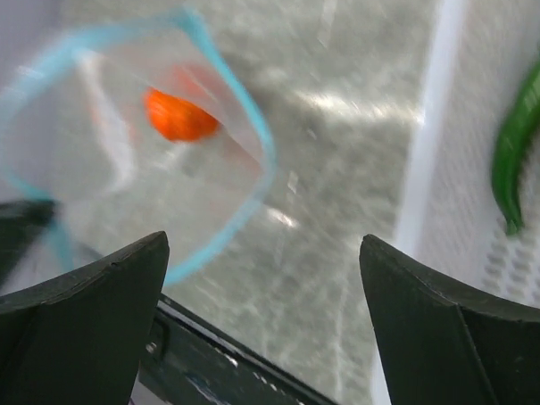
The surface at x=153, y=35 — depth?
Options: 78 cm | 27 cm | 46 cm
46 cm
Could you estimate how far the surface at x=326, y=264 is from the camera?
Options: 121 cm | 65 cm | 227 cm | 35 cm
35 cm
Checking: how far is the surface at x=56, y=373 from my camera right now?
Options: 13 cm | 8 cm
8 cm
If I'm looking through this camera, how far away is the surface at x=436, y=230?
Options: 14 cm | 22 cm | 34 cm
22 cm
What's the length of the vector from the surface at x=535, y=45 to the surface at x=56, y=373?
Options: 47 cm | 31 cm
31 cm
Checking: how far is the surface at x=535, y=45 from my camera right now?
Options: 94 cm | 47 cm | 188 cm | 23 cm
23 cm
